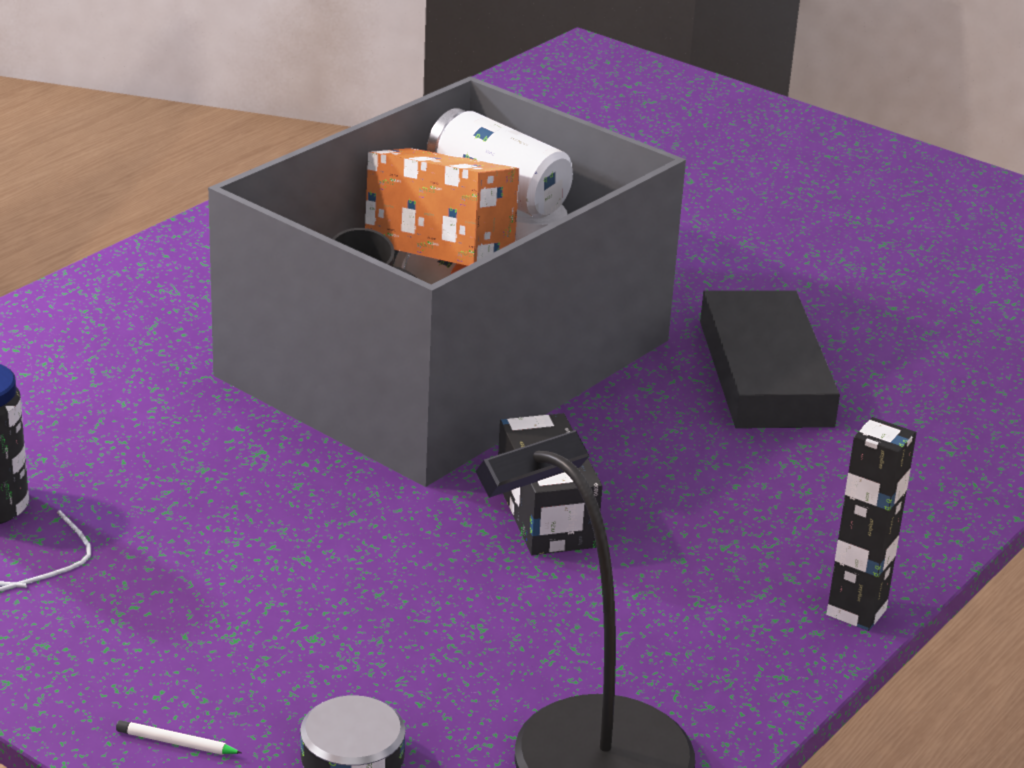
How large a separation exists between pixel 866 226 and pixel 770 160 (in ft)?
0.665

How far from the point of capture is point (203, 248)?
8.313 feet

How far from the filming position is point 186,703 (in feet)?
6.039

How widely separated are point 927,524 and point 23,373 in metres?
0.940

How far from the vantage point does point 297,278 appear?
7.027ft

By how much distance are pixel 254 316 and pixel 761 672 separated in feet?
2.130

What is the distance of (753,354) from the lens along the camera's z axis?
230.3 centimetres

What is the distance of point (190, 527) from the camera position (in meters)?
2.058

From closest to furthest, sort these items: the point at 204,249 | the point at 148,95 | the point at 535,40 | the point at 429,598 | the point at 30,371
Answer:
the point at 429,598 < the point at 30,371 < the point at 204,249 < the point at 535,40 < the point at 148,95

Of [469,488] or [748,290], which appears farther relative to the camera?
[748,290]

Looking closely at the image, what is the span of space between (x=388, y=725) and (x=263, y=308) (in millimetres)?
569

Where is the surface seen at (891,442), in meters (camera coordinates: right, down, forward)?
(0.327, 0.050, 1.881)

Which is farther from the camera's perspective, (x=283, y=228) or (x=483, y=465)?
(x=283, y=228)

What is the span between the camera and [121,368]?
2.297 meters

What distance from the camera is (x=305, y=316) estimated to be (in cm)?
215.6

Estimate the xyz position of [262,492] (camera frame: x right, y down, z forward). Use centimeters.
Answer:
(-24.2, 10.5, 211.4)

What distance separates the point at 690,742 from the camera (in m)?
1.807
